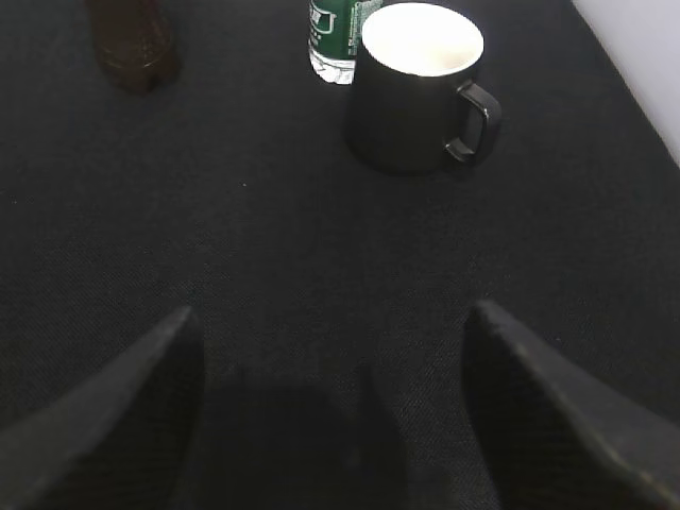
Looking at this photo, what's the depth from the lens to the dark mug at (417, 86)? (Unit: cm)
29.5 centimetres
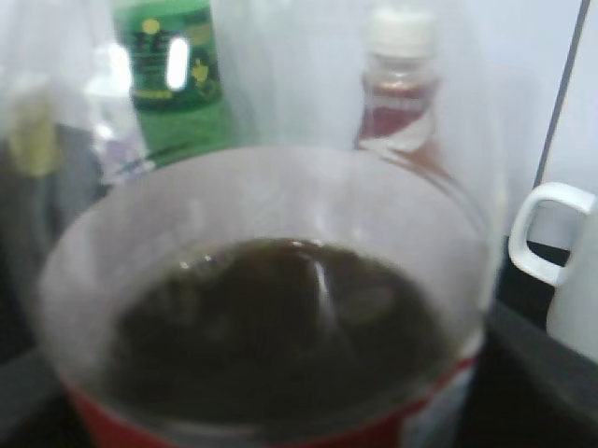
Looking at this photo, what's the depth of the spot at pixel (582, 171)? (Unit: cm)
28.1 centimetres
